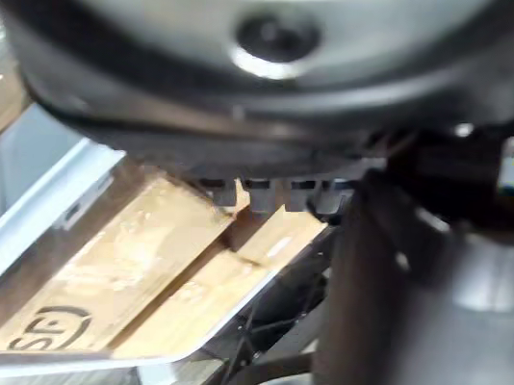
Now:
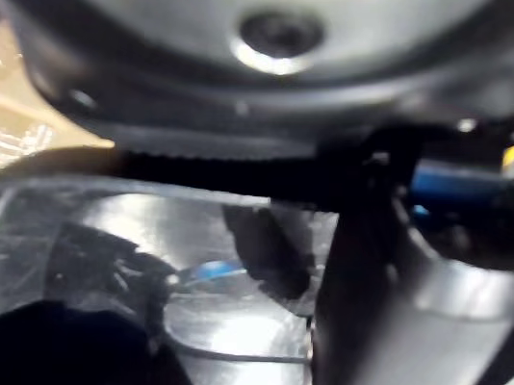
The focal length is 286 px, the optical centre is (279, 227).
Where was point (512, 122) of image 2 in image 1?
on the gripper
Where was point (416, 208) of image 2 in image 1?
moved
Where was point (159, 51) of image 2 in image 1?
on the gripper
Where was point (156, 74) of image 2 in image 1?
on the gripper
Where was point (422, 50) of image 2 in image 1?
on the gripper
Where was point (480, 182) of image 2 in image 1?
moved
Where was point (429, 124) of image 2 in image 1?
on the gripper
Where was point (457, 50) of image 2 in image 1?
on the gripper
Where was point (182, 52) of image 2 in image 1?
on the gripper
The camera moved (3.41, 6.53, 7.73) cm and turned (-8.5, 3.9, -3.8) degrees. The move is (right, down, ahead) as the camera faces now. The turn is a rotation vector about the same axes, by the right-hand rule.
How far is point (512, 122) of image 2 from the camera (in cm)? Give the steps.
Match in image 1: it moves with the camera, so can't triangulate
Depth by eye ≈ 4.6 cm
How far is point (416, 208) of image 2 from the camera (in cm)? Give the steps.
Match in image 1: it moved, so can't triangulate
Depth by eye ≈ 4.9 cm
